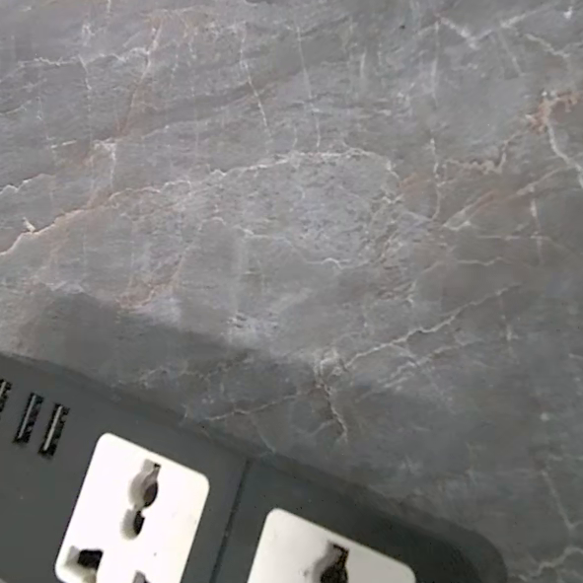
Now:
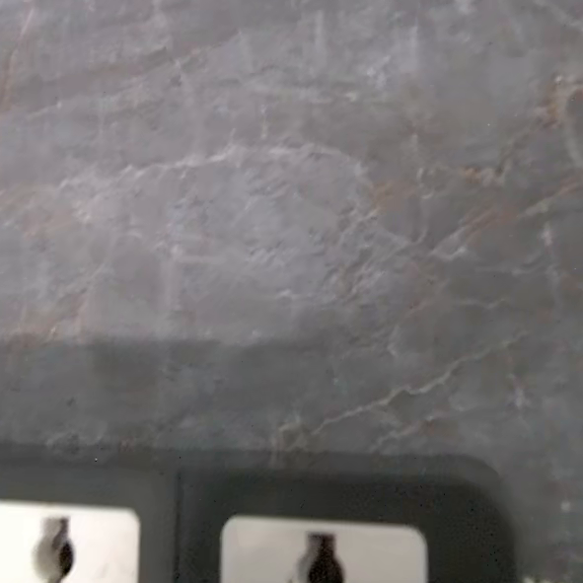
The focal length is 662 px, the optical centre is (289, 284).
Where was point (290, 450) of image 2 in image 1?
[328, 378]
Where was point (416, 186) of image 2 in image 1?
[433, 177]
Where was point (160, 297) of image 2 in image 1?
[234, 265]
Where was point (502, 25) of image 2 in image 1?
[502, 56]
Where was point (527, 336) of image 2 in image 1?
[516, 286]
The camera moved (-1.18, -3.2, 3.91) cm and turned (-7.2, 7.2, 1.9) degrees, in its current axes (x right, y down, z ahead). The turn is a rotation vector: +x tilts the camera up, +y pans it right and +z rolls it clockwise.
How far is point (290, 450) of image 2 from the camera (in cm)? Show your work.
Same point in image 1: (328, 378)
Lens distortion: small, but non-square pixels can throw off triangulation
Depth ≈ 14.1 cm
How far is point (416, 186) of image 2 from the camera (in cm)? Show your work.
Same point in image 1: (433, 177)
Lens distortion: small, but non-square pixels can throw off triangulation
Depth ≈ 14.2 cm
